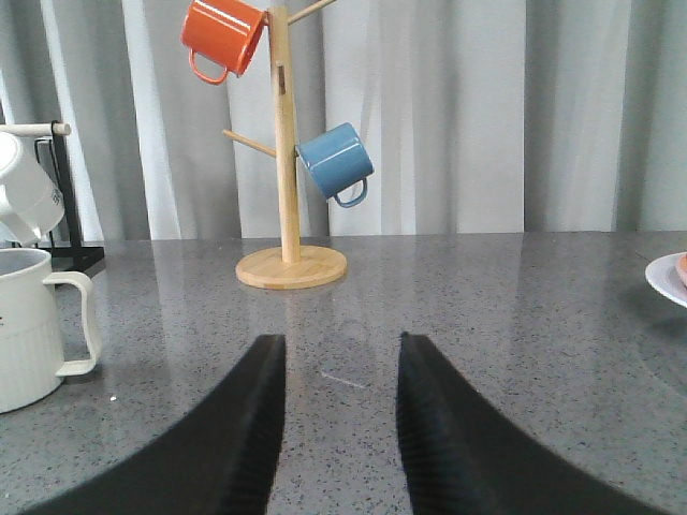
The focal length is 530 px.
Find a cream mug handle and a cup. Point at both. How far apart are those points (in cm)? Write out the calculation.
Cream mug handle: at (77, 367), depth: about 39.4 cm
Cup: at (34, 367), depth: about 36.9 cm
Offset across the image: about 1.8 cm
Depth offset = 39.4 - 36.9 = 2.5 cm
Total distance = sqrt(offset across the image^2 + depth offset^2) = sqrt(1.8^2 + 2.5^2) = 3.1 cm
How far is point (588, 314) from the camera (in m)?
0.49
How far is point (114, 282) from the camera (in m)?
0.61
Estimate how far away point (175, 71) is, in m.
0.73
